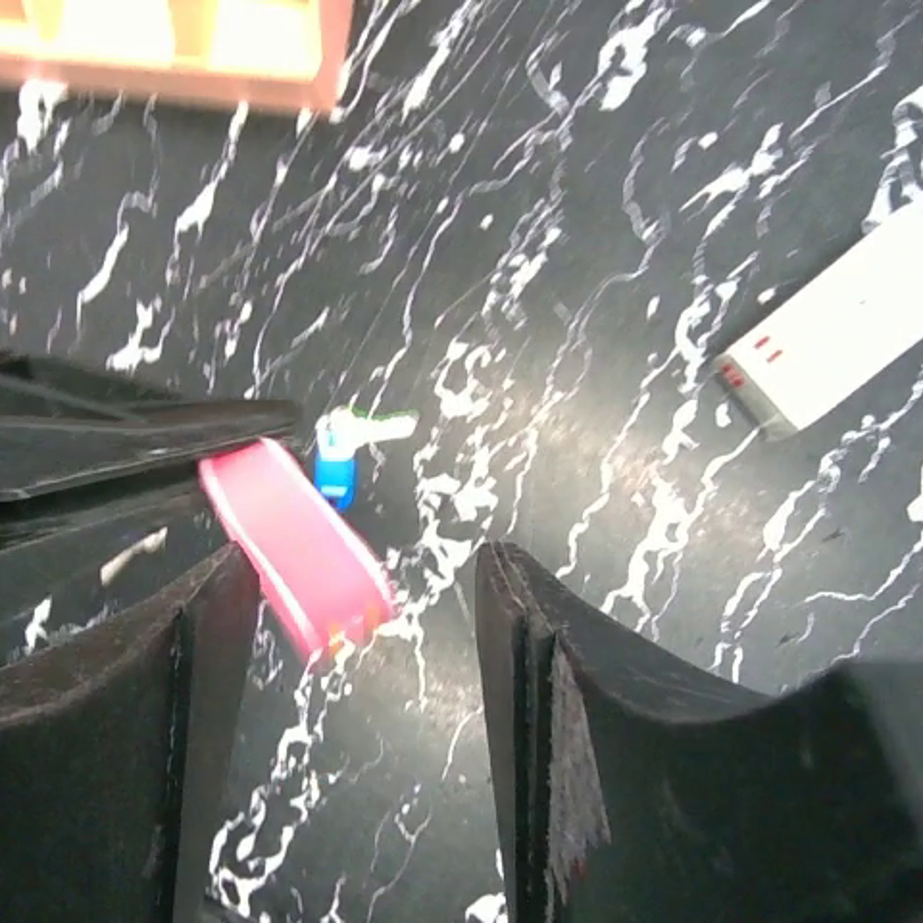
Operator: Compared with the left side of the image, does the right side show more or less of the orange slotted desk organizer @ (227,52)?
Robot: less
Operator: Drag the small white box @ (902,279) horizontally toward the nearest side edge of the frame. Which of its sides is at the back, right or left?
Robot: left
